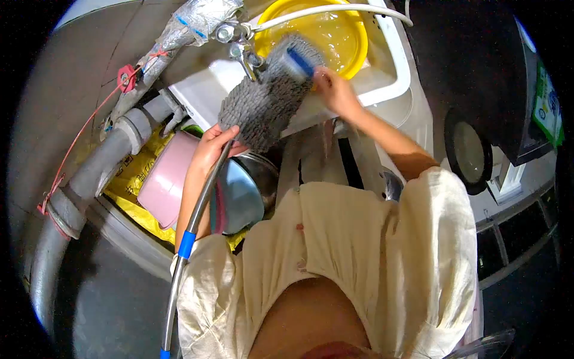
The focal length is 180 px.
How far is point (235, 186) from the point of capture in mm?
599

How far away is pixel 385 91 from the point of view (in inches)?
13.78

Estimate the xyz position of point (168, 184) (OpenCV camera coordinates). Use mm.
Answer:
(-341, -6, 441)

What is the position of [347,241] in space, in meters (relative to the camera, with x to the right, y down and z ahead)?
(0.075, 0.071, 0.221)

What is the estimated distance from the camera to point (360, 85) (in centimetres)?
48.4

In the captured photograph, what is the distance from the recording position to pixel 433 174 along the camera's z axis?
20.1cm

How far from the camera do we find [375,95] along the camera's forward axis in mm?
360

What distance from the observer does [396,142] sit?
0.303 meters

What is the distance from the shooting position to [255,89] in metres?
0.359

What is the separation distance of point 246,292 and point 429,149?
1.533 meters

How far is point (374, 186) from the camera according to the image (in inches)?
20.40

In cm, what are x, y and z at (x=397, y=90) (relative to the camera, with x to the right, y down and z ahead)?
(26.1, -23.2, 34.2)

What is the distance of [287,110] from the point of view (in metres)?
0.397

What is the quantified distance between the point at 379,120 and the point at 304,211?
231 mm
